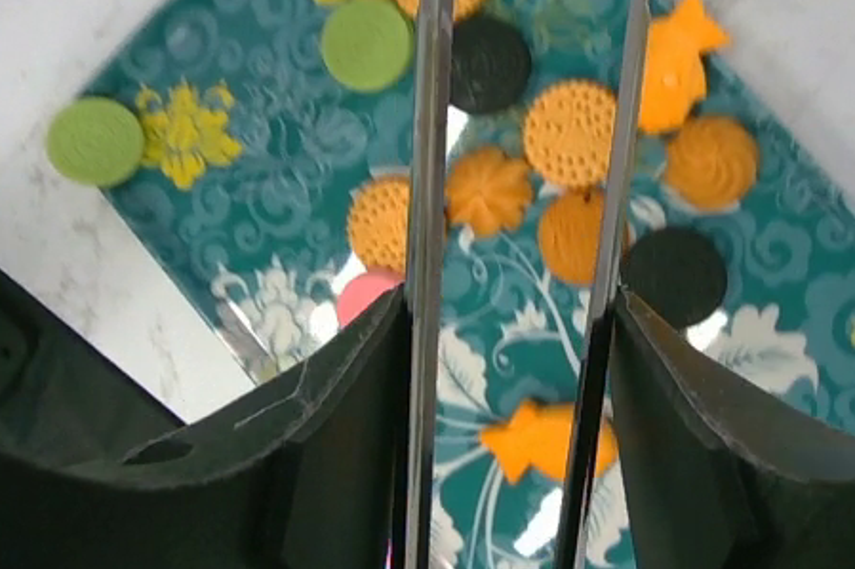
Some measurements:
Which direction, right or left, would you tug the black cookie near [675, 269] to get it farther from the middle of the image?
right
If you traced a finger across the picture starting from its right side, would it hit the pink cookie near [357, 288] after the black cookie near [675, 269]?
yes
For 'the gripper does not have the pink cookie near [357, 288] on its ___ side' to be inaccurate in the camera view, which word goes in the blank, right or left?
left
